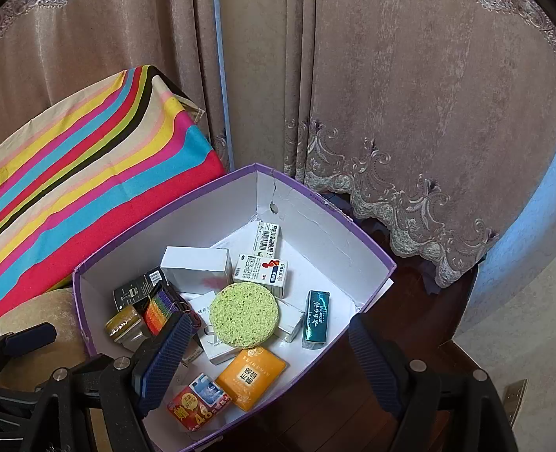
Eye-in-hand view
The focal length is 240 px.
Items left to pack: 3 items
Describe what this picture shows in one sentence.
A bin with a white inside and purple rim holds a round green item and several small packs and boxes, with a striped cloth and grey-brown curtains behind it and black gripper fingers in front.
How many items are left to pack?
There are 3 items left to pack.
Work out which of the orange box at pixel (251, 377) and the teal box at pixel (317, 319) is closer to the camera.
The orange box.
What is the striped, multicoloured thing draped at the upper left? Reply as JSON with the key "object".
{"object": "striped cloth"}
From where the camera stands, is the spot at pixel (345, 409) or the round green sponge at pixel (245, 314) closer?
The round green sponge.
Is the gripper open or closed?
The gripper is open.
